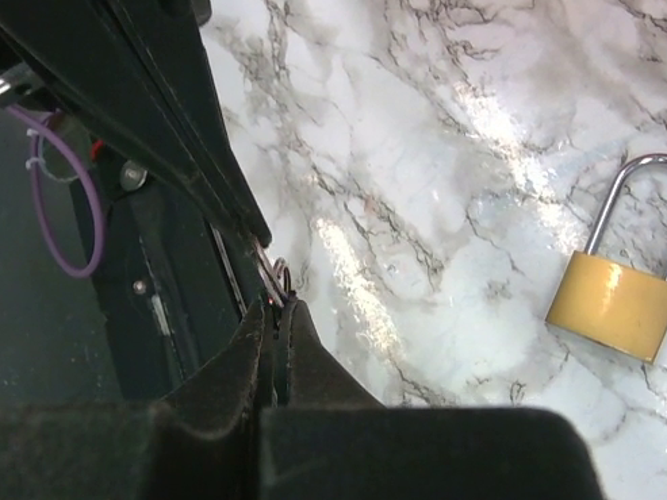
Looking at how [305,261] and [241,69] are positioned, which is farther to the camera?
[241,69]

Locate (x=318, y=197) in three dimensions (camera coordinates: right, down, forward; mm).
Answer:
(-11, -39, 395)

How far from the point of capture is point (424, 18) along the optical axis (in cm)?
38.8

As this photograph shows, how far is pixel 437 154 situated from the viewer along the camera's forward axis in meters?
0.367

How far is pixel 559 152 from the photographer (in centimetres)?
33.8

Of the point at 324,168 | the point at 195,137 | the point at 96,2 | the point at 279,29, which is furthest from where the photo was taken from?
the point at 279,29

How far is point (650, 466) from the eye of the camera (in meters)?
0.293

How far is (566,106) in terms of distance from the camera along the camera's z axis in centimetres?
34.1

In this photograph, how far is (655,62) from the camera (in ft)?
1.071

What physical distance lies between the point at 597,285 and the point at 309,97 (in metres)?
0.243

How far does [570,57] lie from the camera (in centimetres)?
34.5

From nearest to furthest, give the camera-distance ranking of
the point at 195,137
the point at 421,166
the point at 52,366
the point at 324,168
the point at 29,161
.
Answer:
the point at 195,137, the point at 421,166, the point at 324,168, the point at 52,366, the point at 29,161

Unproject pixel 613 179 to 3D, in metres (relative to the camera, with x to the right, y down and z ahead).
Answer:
(0.166, -0.042, 0.323)

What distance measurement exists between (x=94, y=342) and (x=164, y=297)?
83 millimetres

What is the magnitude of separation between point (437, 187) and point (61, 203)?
35.6 cm

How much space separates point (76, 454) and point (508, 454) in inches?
1.03

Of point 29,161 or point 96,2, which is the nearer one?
point 96,2

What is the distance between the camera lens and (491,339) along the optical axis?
13.14 inches

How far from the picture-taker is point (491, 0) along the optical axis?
37.1 cm

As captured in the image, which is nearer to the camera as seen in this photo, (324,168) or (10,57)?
(10,57)

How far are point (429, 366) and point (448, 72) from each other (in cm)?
20.3

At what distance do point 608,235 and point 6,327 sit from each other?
0.518 meters

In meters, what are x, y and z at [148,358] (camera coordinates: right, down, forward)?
(-0.151, 0.089, 0.425)
